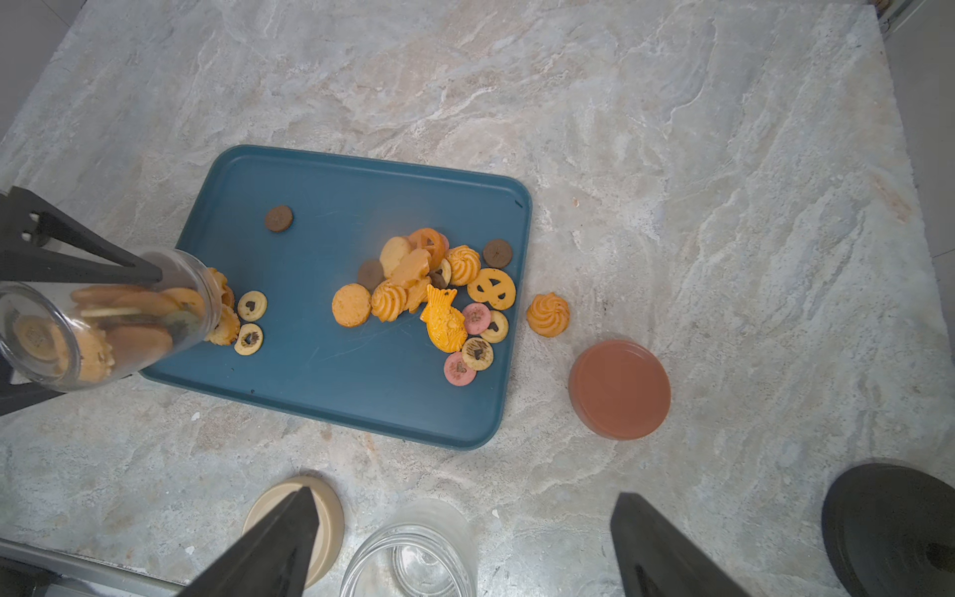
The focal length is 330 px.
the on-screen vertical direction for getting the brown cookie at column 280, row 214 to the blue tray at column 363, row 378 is down
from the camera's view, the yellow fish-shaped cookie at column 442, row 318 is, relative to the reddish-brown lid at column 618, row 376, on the left.
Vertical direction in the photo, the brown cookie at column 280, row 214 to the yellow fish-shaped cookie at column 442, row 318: down.
